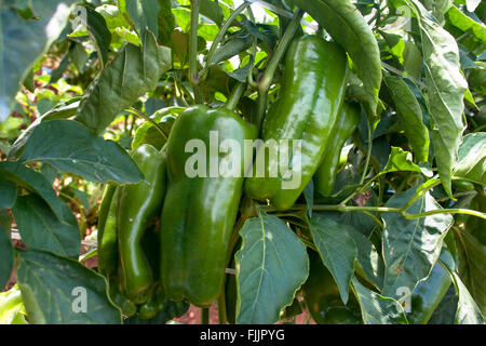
Query: Estimate depth: the green bell pepper located at (200,204). Reply in plain English.
Result: 19.0 in from the camera.
Query: Check the length of the green bell pepper located at (200,204). Reply in plain English.
Result: 5.6 in end to end.
Query: how far the green bell pepper located at (200,204) from the green leaf located at (80,152)
Reply in plain English.
Result: Close to 3.7 in.
